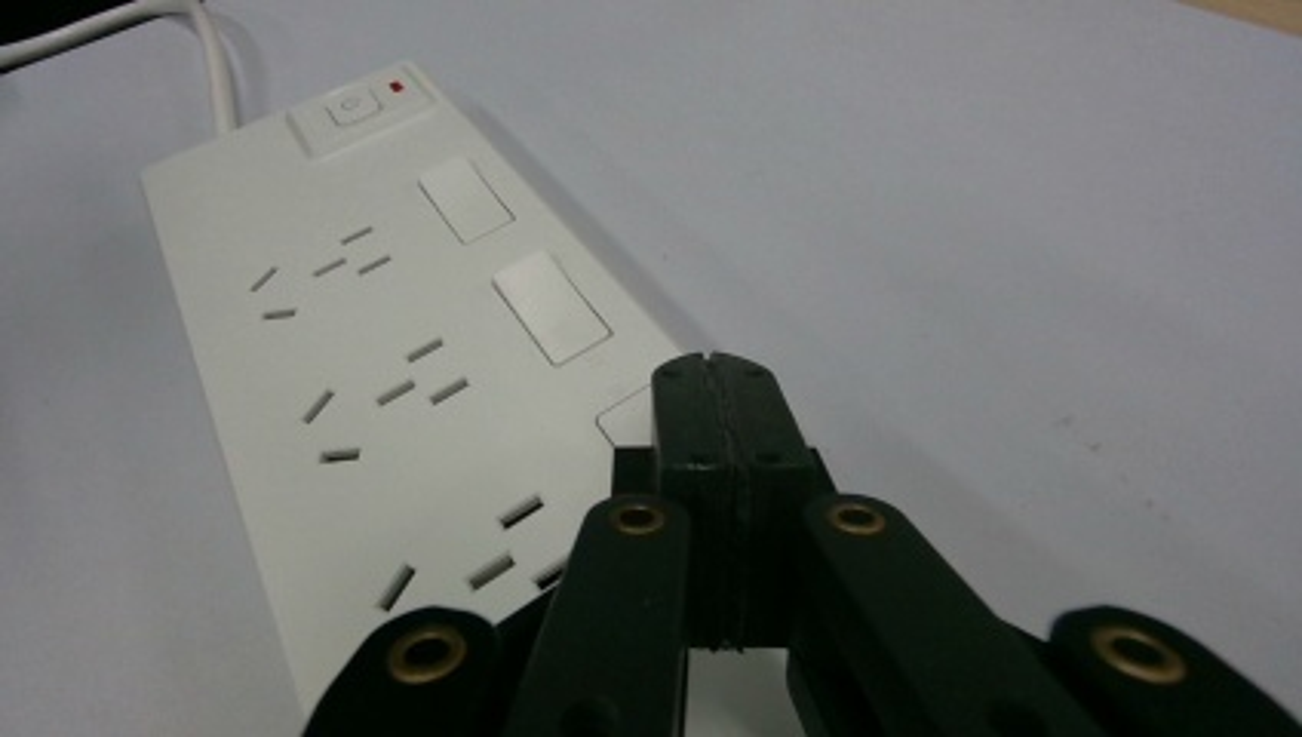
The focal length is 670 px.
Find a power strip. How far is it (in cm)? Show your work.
Pixel: (428, 345)
Edge pixels: (221, 440), (613, 279)
Apparent span = √((613 - 221)² + (440 - 279)²) = 424 px
Actual span ≈ 8.4 cm
Distance from the camera = focal length · actual span / apparent span = 670 · 8.4 / 424 = 13.3 cm
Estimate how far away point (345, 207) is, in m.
0.17
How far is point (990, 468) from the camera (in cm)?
13.6
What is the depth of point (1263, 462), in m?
0.13
